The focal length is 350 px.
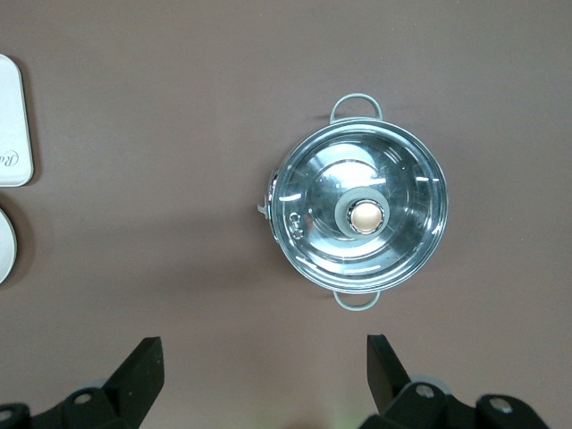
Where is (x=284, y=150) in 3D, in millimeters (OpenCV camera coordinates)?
(-6, -112, 593)

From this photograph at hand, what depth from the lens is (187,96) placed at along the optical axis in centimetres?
58.2

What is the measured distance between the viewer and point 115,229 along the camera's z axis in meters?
0.623

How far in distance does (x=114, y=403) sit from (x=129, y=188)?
55.9 centimetres

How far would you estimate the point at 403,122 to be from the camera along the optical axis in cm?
57.9

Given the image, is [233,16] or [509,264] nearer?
[233,16]

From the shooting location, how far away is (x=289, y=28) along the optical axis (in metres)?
0.559

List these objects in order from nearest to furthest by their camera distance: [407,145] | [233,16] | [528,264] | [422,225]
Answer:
[407,145], [422,225], [233,16], [528,264]

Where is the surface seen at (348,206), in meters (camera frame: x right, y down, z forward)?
(0.075, -0.011, 0.432)

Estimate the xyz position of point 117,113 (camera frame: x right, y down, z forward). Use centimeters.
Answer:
(-29.3, -17.5, 59.0)

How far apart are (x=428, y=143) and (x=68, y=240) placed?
66.4 centimetres

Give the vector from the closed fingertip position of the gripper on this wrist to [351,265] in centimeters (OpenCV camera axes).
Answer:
(10.9, 1.8, 37.4)

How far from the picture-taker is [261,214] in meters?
0.614

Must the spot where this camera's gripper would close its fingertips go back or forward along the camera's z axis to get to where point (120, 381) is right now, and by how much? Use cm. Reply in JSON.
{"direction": "back", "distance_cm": 5.0}

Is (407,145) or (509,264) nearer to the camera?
(407,145)

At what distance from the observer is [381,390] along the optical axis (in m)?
0.127

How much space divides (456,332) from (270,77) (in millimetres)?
567

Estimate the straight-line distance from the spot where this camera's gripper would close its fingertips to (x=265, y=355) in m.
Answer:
0.533

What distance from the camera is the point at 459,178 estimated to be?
591mm

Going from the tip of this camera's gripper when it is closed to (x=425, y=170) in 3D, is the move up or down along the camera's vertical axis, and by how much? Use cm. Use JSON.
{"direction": "up", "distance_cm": 12.4}

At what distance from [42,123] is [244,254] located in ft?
1.373

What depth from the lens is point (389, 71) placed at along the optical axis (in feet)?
1.857

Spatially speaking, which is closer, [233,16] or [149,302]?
[233,16]

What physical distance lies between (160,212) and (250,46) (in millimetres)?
324

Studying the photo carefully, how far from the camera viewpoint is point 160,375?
0.147 metres

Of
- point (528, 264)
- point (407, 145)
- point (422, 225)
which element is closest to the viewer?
point (407, 145)

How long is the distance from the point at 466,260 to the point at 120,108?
2.168 feet
